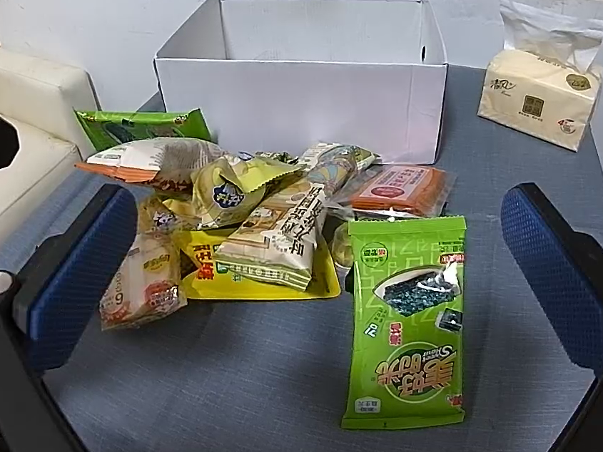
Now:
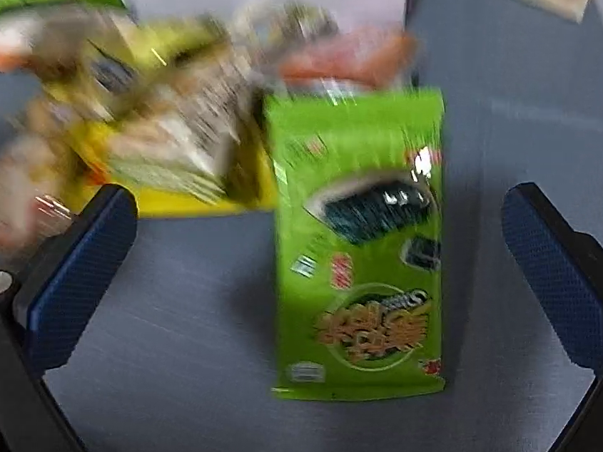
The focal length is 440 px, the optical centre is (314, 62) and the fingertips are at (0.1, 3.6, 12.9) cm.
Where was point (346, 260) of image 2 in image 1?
[398, 326]
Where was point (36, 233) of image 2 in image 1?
[150, 309]
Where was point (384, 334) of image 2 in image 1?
[423, 376]
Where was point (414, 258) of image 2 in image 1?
[444, 324]
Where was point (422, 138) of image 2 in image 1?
[452, 246]
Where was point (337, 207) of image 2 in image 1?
[393, 290]
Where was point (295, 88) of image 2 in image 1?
[361, 211]
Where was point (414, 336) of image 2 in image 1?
[444, 377]
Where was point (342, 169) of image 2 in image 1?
[398, 266]
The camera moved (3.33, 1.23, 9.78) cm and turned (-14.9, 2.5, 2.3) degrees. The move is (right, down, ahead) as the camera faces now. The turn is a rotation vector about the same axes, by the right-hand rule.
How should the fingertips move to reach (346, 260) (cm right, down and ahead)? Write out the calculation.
Same point in image 1: (398, 326)
Lens distortion: too large to triangulate
Depth by eye: about 17.1 cm
Right of the camera: about 1.3 cm
Down from the camera: about 8.3 cm
Offset = (right, down, depth) - fingertips = (1.3, 8.3, 17.1) - (0.1, 3.6, 12.9) = (1.2, 4.7, 4.2) cm
Between the fingers? no
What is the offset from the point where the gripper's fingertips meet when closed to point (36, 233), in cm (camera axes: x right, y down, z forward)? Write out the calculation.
Same point in image 1: (150, 309)
Lens distortion: too large to triangulate
Depth by eye: about 19.4 cm
Right of the camera: about -15.3 cm
Down from the camera: about 9.4 cm
Offset = (right, down, depth) - fingertips = (-15.3, 9.4, 19.4) - (0.1, 3.6, 12.9) = (-15.4, 5.8, 6.5) cm
Between the fingers? no
